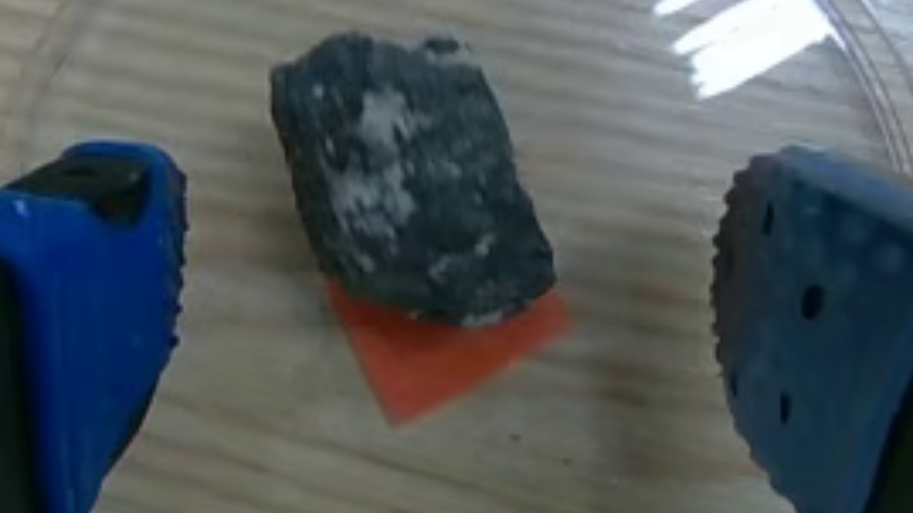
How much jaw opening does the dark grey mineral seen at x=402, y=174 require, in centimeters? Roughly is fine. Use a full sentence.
A grasp on the dark grey mineral seen at x=402, y=174 requires a jaw opening of about 2 centimeters.
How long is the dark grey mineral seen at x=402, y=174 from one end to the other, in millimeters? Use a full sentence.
The estimate for the length of the dark grey mineral seen at x=402, y=174 is 29 millimeters.
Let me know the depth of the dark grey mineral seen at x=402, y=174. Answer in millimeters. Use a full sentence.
The range from the camera to the dark grey mineral seen at x=402, y=174 is 119 millimeters.
